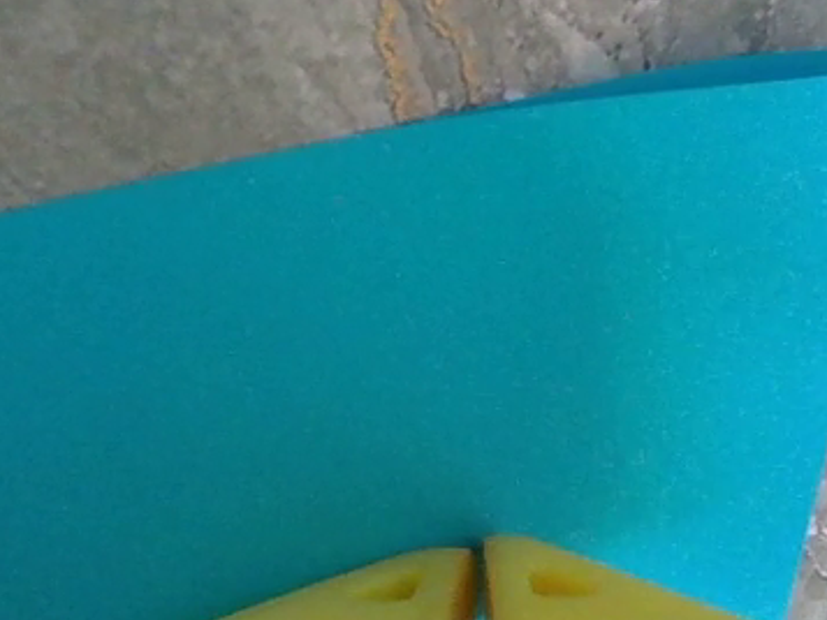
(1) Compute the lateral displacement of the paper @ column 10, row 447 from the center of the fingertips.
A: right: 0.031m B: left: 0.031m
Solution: B
